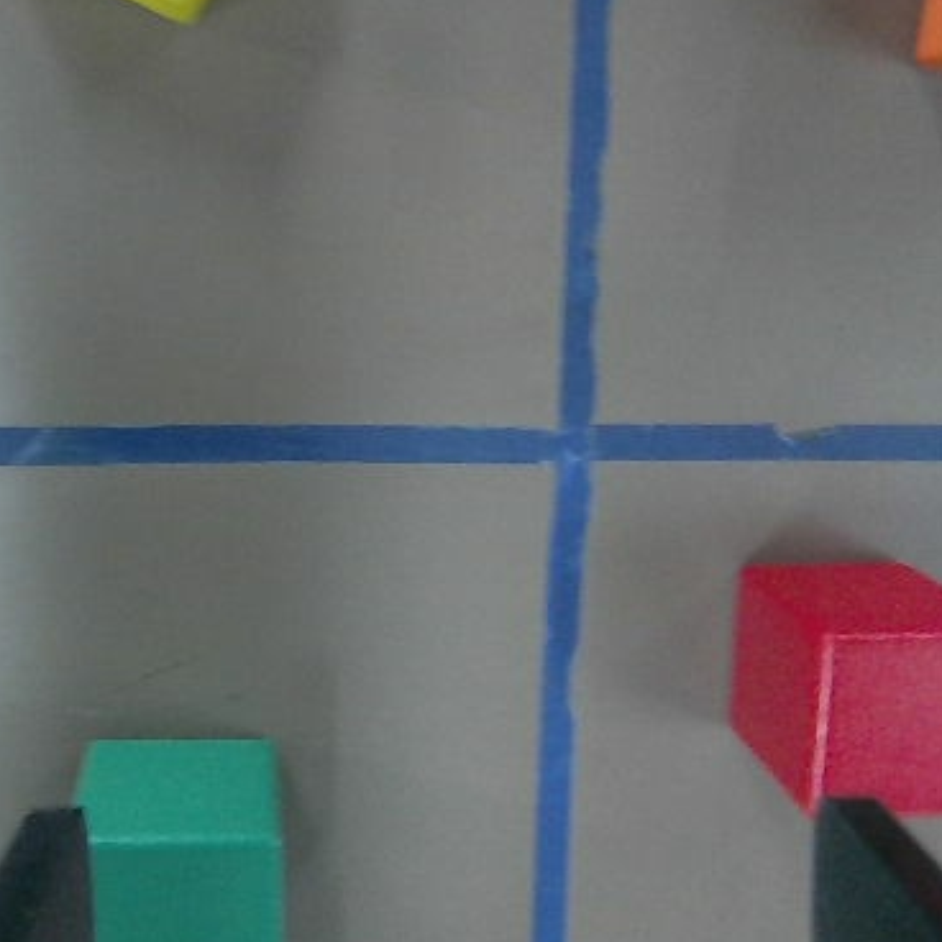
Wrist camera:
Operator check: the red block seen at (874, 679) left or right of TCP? Right
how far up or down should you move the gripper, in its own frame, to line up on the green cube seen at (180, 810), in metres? Down 0.053 m
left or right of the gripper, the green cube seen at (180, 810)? Left
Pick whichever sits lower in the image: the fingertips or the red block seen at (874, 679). The fingertips
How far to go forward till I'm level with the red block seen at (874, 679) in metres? 0.119 m
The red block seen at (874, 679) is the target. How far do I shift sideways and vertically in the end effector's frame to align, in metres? Right 0.110 m, then down 0.021 m
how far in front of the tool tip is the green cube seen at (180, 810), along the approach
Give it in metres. 0.116 m
